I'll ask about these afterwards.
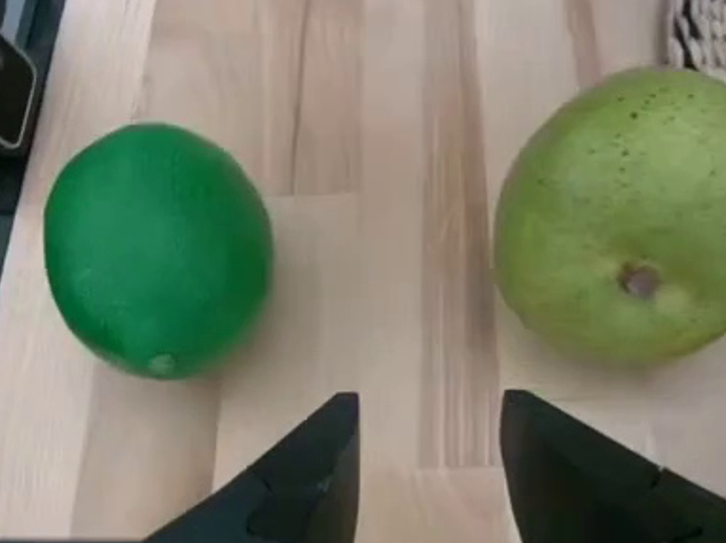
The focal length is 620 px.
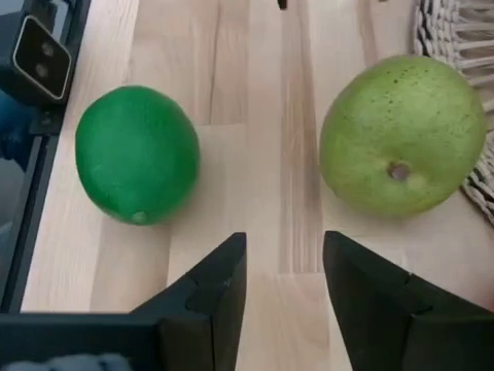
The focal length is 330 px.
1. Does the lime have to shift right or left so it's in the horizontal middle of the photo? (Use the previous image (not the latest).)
right
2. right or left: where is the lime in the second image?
left
